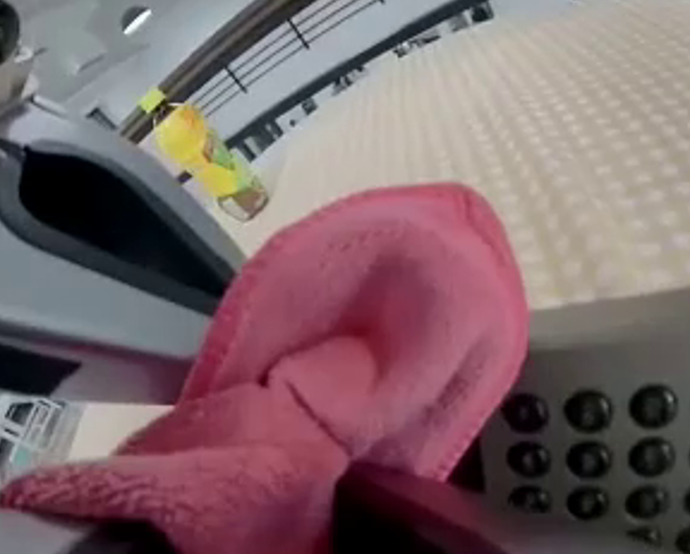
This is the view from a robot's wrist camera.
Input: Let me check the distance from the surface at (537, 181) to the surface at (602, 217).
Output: Roughly 2.3 inches.
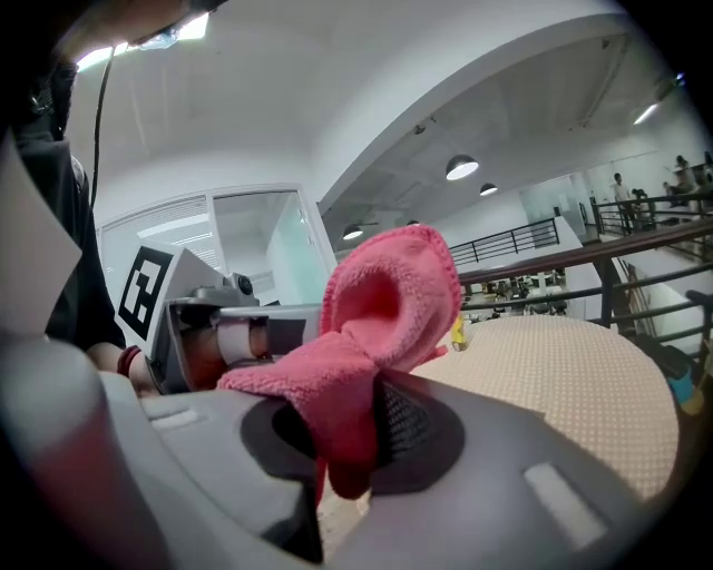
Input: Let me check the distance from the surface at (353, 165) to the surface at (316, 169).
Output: Roughly 24.2 inches.
